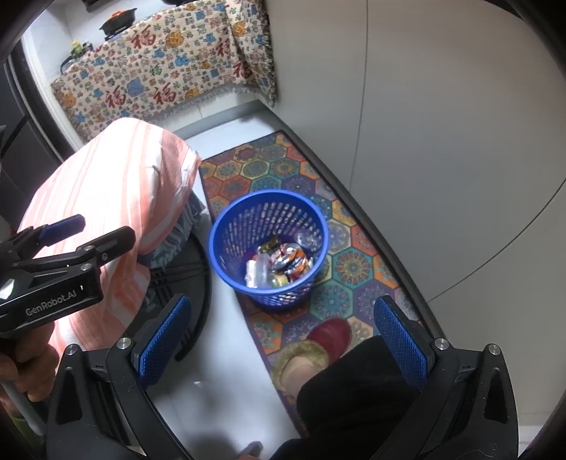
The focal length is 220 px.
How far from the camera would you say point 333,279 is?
64.2 cm

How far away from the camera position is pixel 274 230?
62.2 centimetres

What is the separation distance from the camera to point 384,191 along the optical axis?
1.596ft

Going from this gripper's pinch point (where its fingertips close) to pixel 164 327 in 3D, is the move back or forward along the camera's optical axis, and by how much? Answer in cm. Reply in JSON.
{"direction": "back", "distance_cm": 5.6}

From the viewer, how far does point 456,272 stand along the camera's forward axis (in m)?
0.335

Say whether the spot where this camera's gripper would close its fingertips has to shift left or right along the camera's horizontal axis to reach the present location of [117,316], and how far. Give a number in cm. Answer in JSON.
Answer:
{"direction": "left", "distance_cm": 24.6}

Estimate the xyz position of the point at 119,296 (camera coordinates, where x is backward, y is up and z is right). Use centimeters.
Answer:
(-24.5, -9.4, -24.3)

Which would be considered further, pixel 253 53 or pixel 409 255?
pixel 253 53

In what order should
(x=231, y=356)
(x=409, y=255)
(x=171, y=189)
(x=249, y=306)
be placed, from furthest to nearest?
(x=249, y=306)
(x=231, y=356)
(x=409, y=255)
(x=171, y=189)

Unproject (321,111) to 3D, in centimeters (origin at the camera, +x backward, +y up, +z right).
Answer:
(-58.1, 37.3, 12.1)

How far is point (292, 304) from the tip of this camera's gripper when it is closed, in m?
0.499

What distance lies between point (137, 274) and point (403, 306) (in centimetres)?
69.2

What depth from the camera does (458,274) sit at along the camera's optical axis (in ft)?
1.088

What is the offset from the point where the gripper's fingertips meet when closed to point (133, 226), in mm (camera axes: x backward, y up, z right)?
(-108, 45, -198)

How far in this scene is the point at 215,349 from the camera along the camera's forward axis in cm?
55.1

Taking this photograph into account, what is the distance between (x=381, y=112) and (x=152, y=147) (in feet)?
1.487

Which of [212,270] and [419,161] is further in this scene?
[212,270]

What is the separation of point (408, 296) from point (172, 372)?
785 mm

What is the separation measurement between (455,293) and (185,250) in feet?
2.678

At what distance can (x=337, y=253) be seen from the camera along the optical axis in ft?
2.251

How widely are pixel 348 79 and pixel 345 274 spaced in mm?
548

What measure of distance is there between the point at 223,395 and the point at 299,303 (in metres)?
0.365

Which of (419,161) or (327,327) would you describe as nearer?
(419,161)

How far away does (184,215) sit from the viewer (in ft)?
1.822

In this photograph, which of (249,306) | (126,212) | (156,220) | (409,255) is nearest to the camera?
(126,212)

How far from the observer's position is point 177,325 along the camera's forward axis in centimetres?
8.5

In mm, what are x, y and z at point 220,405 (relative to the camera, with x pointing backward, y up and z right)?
(-458, -497, -178)
